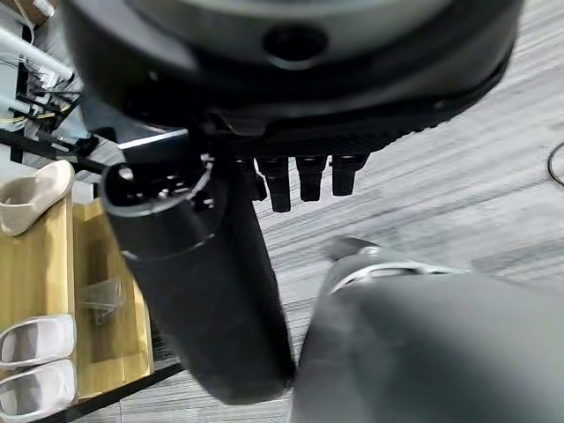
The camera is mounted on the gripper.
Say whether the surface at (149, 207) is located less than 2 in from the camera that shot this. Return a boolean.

False

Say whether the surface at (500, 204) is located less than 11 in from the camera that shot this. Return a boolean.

False

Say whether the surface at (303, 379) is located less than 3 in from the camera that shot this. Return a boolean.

False

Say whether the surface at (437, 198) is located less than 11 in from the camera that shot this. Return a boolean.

False

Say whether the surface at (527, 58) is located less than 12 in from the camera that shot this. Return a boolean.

False

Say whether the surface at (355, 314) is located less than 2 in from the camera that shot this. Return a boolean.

False

